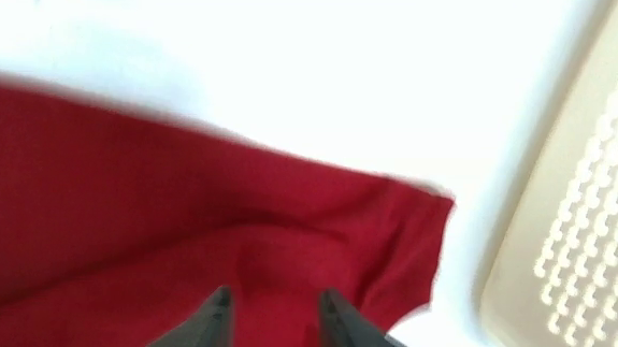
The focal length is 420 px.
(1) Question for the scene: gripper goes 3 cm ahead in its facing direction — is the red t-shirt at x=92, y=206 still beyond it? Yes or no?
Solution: Yes
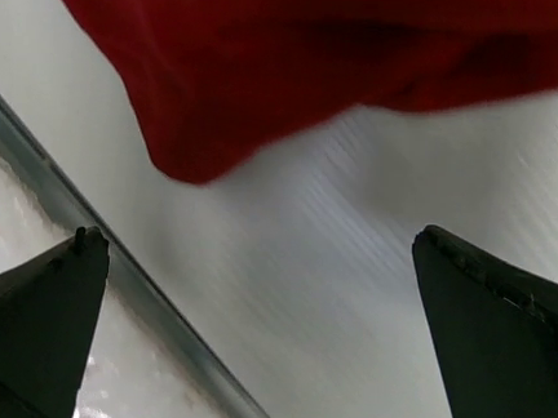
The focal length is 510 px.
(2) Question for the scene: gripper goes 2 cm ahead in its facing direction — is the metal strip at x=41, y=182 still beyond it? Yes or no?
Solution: Yes
